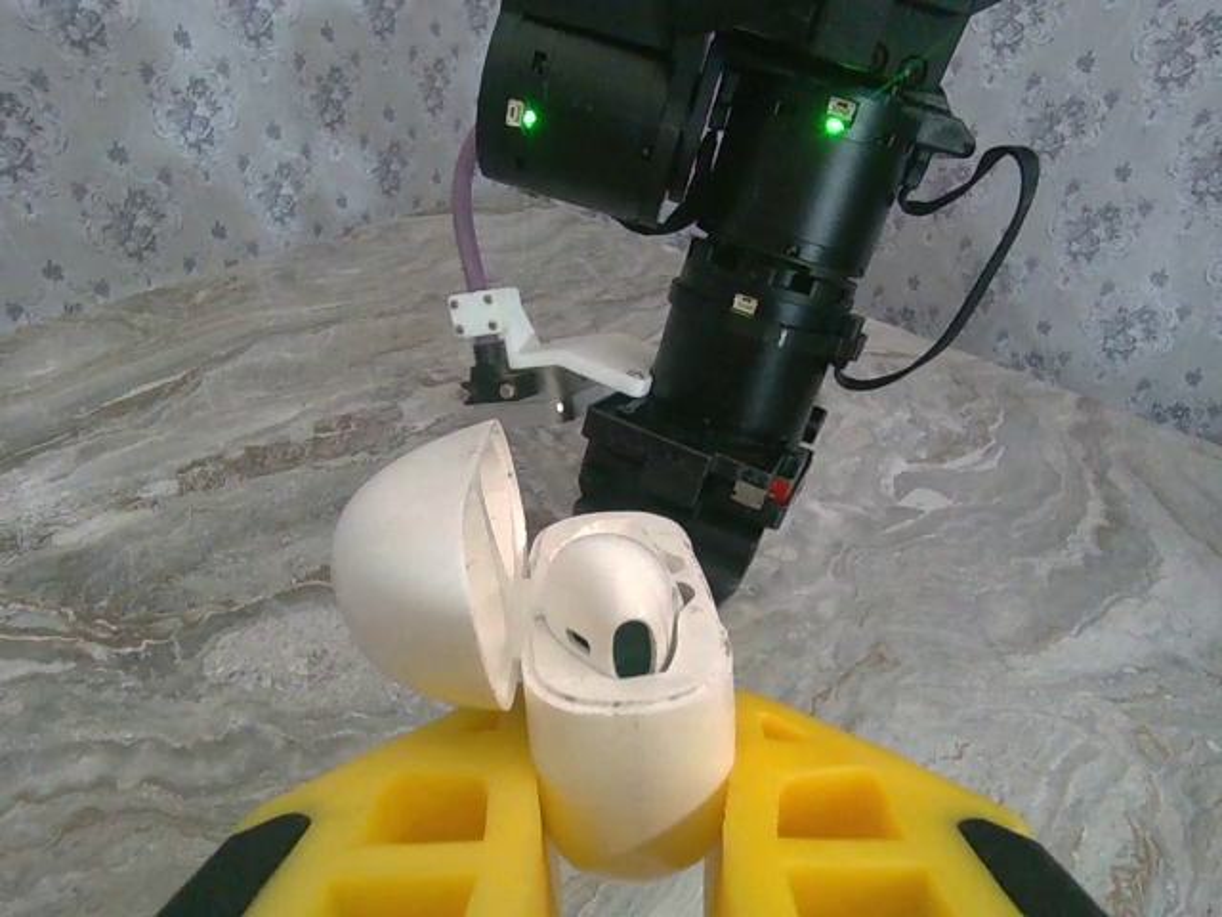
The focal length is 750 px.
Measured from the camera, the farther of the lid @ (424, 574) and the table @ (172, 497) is the table.
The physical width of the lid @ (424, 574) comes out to two centimetres.
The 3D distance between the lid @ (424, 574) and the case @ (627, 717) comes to two centimetres.
